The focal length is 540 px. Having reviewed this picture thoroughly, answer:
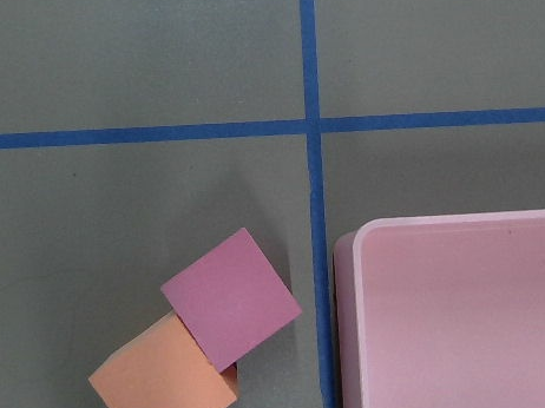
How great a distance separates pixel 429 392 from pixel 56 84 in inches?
13.09

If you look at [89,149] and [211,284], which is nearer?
[211,284]

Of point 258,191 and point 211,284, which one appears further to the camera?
point 258,191

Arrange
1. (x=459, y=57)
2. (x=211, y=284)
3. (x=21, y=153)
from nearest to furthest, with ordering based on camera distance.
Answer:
(x=211, y=284) < (x=21, y=153) < (x=459, y=57)

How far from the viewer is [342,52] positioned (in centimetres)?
38.4

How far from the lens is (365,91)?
384mm

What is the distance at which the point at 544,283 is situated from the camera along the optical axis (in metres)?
0.386

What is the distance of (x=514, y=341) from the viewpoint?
38.3 cm

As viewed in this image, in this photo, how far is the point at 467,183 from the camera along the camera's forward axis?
0.388 m

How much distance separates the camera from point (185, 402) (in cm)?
30.4

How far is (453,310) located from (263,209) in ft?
0.486

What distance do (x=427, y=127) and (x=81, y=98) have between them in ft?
0.791

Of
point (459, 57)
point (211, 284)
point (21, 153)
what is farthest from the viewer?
point (459, 57)

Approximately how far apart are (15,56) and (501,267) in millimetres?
366

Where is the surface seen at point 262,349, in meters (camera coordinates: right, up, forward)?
(-0.007, -0.100, 0.374)

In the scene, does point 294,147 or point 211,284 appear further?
point 294,147

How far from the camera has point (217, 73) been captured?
0.377 m

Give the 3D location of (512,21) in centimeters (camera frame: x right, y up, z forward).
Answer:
(17.0, 12.9, 39.4)

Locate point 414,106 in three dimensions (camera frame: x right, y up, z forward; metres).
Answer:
(0.099, 0.068, 0.387)

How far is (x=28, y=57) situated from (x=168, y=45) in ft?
0.315

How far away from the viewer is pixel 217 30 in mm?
378

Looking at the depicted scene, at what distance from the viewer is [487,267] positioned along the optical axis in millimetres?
384

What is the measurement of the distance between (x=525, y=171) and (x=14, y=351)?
1.228 feet
